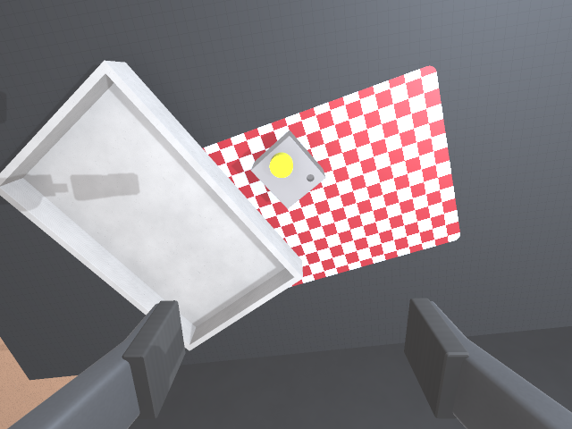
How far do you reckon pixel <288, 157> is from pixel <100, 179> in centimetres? 26.6
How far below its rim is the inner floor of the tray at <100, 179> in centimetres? 3.9
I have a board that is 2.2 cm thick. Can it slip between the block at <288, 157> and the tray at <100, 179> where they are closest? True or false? True.
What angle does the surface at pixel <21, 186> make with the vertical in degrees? 0
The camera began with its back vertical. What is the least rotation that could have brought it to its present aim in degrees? 66
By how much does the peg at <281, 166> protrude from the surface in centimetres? 1.4
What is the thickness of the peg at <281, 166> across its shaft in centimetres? 2.8
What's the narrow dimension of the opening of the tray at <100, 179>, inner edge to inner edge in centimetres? 21.1
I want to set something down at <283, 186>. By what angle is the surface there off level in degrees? 0
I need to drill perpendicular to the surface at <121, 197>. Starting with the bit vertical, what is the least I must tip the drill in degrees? 0
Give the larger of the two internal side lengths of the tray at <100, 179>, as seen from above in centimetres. 33.6
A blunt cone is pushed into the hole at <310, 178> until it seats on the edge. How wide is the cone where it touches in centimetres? 1.0
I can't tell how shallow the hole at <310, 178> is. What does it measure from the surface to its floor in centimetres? 1.0
